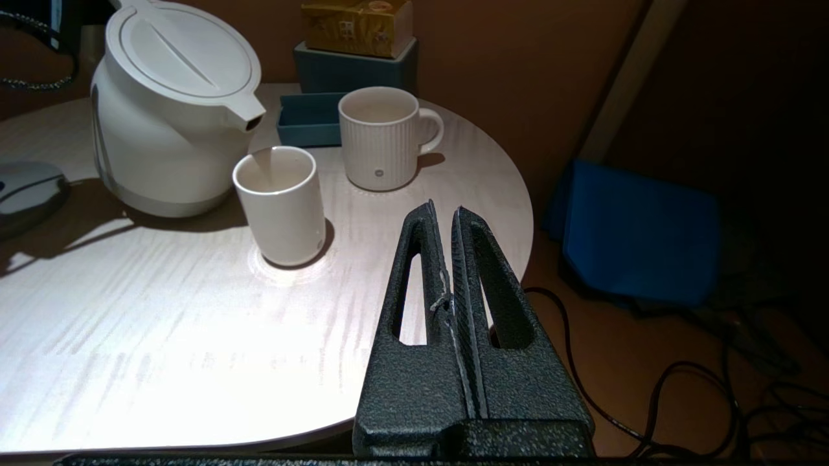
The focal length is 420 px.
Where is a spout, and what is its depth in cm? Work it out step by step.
Pixel: (246, 110)
Edge pixels: (244, 95), (246, 131)
Span in pixels = √((246 - 244)² + (131 - 95)²) = 36 px
True span ≈ 3.1 cm
Distance from the camera = focal length × true span / span in pixels = 420 × 3.1 / 36 = 36.2 cm
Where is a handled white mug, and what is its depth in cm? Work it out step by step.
Pixel: (381, 112)
Edge pixels: (342, 142), (443, 131)
Span in pixels = √((443 - 342)² + (142 - 131)²) = 102 px
True span ≈ 12.1 cm
Distance from the camera = focal length × true span / span in pixels = 420 × 12.1 / 102 = 49.8 cm
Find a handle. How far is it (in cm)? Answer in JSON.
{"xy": [427, 114], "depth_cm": 47.8}
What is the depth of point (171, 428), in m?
0.300
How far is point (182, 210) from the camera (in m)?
0.425
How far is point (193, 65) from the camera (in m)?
0.339
